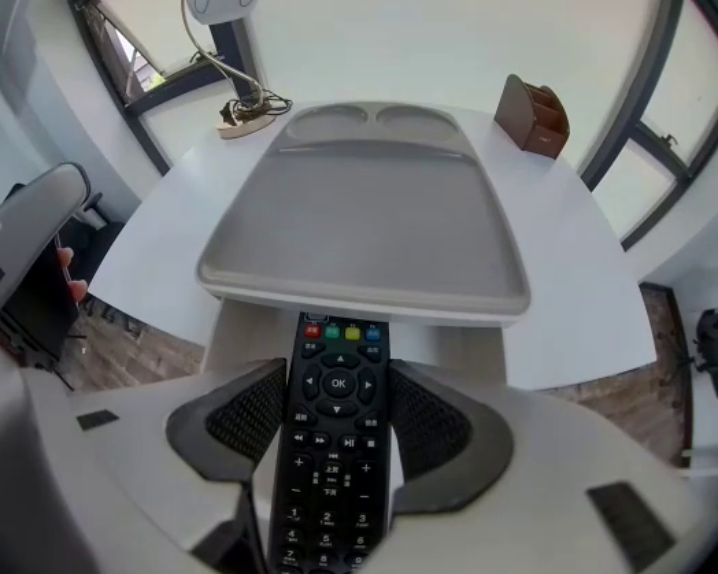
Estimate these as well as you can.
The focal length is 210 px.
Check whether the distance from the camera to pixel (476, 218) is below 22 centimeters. yes
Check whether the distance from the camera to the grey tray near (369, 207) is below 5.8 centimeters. no
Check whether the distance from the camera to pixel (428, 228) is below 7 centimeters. no
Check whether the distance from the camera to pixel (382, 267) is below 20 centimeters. yes
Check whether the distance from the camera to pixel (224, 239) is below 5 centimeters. no
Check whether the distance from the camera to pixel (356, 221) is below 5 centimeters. no
